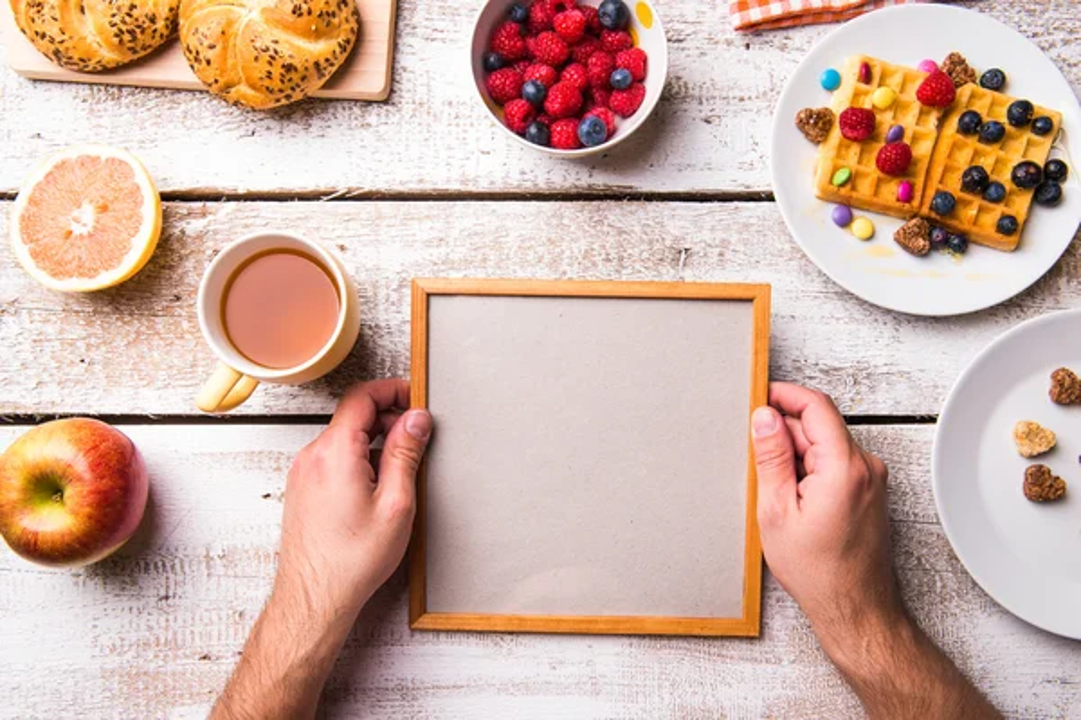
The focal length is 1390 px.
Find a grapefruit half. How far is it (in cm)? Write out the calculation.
Position in the image: (87, 218)
Edge pixels: (22, 265), (148, 175)
Size in pixels = sqrt((148 - 22)^2 + (265 - 175)^2) = 155 px
Actual size ≈ 9.5 cm
Distance from the camera = focal length * actual size / size in pixels = 1390 * 9.5 / 155 = 85.2 cm
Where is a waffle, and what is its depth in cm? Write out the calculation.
Position in the image: (991, 161)
Edge pixels: (971, 240), (999, 92)
Size in pixels = sqrt((999 - 971)^2 + (240 - 92)^2) = 151 px
Actual size ≈ 9.3 cm
Distance from the camera = focal length * actual size / size in pixels = 1390 * 9.3 / 151 = 85.6 cm
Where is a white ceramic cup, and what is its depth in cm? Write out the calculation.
Position in the image: (231, 359)
Edge pixels: (199, 407), (328, 251)
Size in pixels = sqrt((328 - 199)^2 + (407 - 251)^2) = 202 px
Actual size ≈ 11.8 cm
Distance from the camera = focal length * actual size / size in pixels = 1390 * 11.8 / 202 = 81.2 cm
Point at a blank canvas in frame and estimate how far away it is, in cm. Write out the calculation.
Position in the image: (588, 458)
Edge pixels: (581, 630), (595, 285)
Size in pixels = sqrt((595 - 581)^2 + (630 - 285)^2) = 345 px
Actual size ≈ 20.9 cm
Distance from the camera = focal length * actual size / size in pixels = 1390 * 20.9 / 345 = 84.2 cm
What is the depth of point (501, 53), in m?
0.853
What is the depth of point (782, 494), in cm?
81.8
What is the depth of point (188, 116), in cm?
88.6
